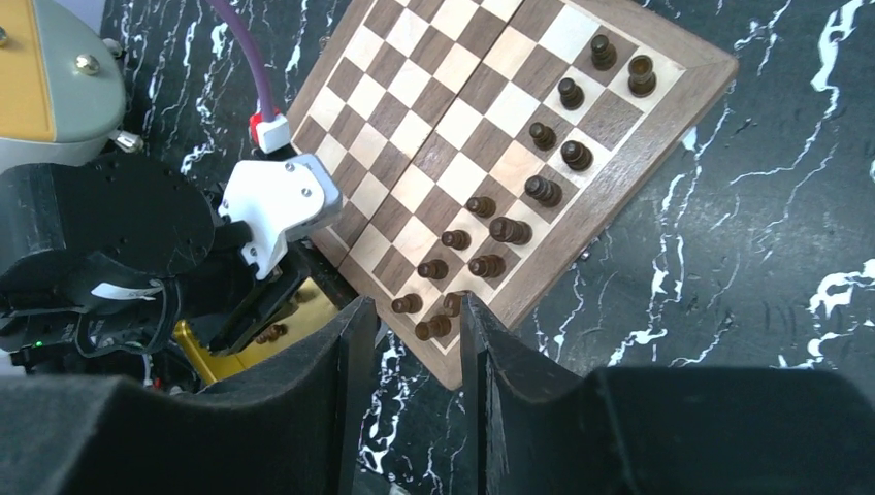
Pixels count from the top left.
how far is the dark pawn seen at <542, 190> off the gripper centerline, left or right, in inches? right by 2.8 in
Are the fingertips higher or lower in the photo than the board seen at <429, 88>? lower
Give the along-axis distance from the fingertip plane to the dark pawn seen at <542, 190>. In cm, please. 11.6 cm
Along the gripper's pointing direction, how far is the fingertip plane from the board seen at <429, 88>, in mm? 241 mm
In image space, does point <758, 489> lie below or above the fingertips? below
